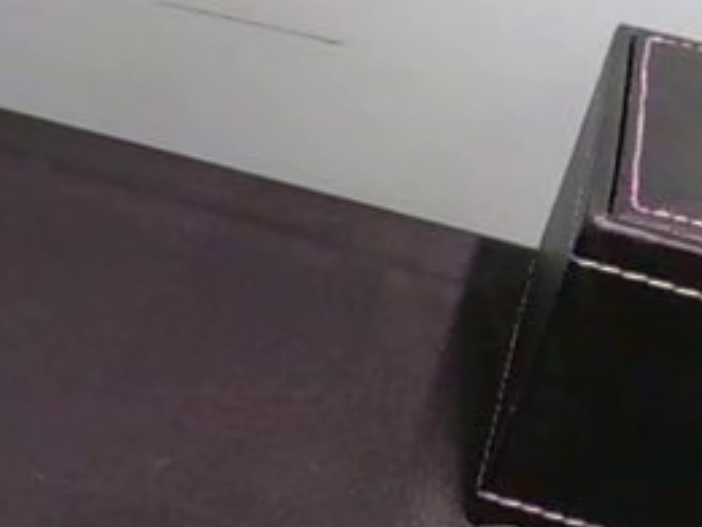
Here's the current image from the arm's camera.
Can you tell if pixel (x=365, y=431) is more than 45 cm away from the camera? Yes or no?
no
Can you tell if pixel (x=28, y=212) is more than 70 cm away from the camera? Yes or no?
no
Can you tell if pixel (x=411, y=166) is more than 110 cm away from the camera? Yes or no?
no
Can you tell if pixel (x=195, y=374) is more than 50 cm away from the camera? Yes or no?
no
